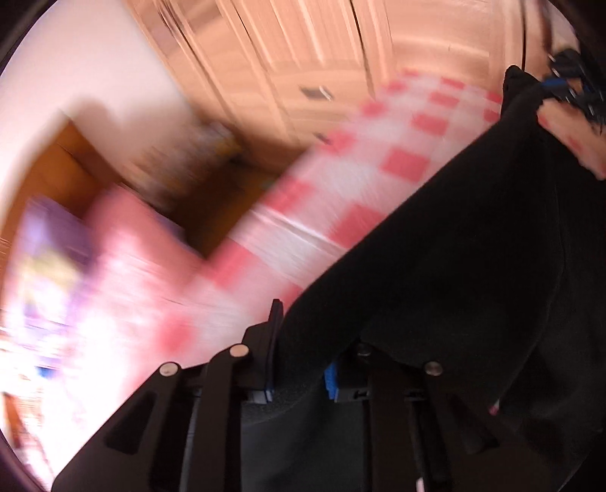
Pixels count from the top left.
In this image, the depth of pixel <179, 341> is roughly 229 millimeters.
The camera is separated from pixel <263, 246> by 255 millimeters.
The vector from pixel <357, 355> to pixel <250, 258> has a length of 192 millimeters.
